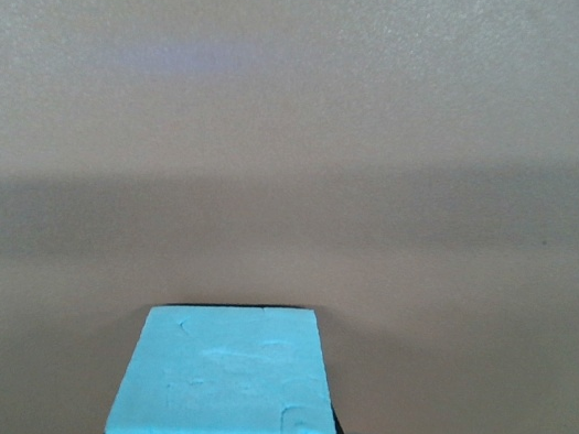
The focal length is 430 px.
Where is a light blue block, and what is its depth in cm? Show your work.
Pixel: (220, 423)
Edge pixels: (111, 410), (331, 410)
Apparent size = 331 - 111 = 220 px
True size ≈ 5.9 cm
Distance from the camera = focal length * true size / apparent size = 430 * 5.9 / 220 = 11.5 cm
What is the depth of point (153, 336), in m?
0.14
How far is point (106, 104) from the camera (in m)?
0.14
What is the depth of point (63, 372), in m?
0.18
